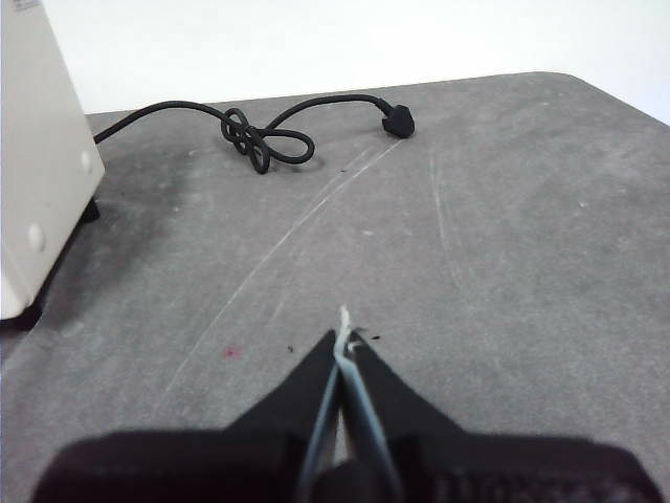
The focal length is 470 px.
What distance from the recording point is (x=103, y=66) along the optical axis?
2.146ft

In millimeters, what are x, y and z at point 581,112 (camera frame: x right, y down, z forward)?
(284, -164, 566)

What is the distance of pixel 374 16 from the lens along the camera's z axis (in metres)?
0.65

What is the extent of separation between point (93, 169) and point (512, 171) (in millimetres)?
379

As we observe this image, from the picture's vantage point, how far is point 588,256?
338mm

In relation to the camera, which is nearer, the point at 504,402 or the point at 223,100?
the point at 504,402

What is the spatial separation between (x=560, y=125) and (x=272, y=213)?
0.35 metres

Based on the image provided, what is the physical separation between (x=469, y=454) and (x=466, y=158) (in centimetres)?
45.9

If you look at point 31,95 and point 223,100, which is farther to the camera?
point 223,100

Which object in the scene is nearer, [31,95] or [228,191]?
[31,95]

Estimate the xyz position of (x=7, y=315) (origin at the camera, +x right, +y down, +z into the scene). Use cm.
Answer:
(-19.4, 3.8, 27.4)

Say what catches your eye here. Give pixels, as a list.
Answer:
- black power cord [261,136]

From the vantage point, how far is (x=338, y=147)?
0.53 metres

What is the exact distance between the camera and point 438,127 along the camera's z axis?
560 mm

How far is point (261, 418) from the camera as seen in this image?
0.268 ft

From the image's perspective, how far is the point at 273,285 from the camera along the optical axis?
1.088ft

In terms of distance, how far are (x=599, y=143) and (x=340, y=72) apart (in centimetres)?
36.6

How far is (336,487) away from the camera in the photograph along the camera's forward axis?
0.10m
